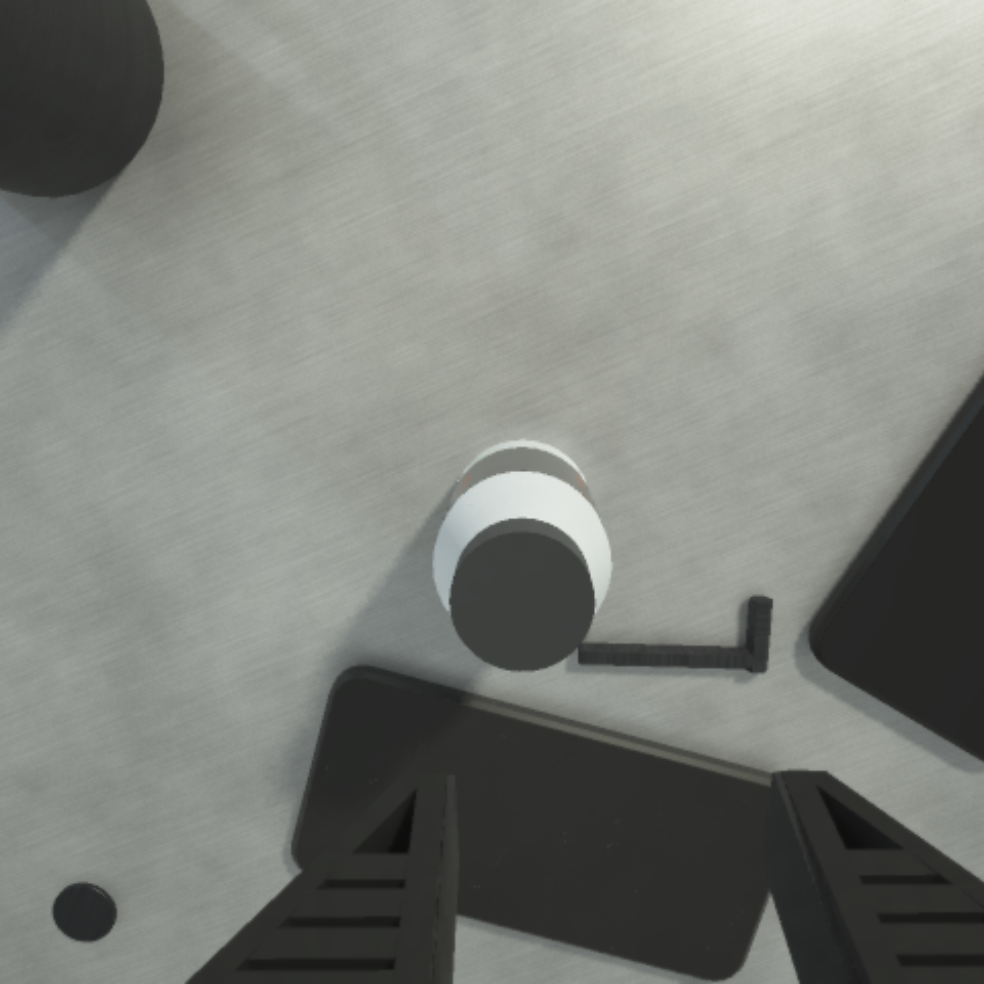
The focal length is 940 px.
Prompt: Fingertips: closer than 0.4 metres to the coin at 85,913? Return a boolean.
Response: True

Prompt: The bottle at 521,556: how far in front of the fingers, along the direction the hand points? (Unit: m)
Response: About 0.094 metres

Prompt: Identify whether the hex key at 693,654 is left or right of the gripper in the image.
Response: Right

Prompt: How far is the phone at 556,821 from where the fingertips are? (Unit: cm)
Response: About 21.0 centimetres

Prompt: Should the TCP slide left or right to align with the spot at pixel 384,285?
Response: Left

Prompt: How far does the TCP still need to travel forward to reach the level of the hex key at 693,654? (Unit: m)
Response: About 0.162 metres

